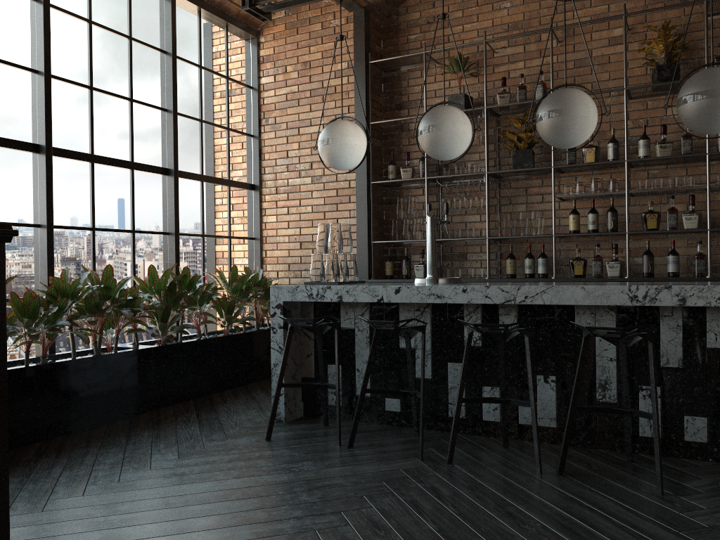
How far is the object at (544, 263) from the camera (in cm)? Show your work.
Edges: (543, 244), (543, 277)
Actual span ≈ 29.2 cm
Span in the image = 277 − 244 = 33 px
Focal length ≈ 620 px
Distance from the camera = focal length × actual span / span in the image = 620 × 29.2 / 33 = 548.6 cm
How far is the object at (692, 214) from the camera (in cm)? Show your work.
Edges: (690, 194), (696, 229)
Actual span ≈ 27.7 cm
Span in the image = √((696 − 690)² + (229 − 194)²) = 36 px
Distance from the camera = focal length × actual span / span in the image = 620 × 27.7 / 36 = 477.1 cm
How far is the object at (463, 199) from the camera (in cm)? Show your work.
Edges: (464, 186), (459, 210)
Actual span ≈ 22.4 cm
Span in the image = √((464 − 459)² + (210 − 186)²) = 25 px
Distance from the camera = focal length × actual span / span in the image = 620 × 22.4 / 25 = 555.5 cm
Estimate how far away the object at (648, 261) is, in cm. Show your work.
Edges: (648, 240), (648, 277)
Actual span ≈ 29.8 cm
Span in the image = 277 − 240 = 37 px
Distance from the camera = focal length × actual span / span in the image = 620 × 29.8 / 37 = 499.4 cm
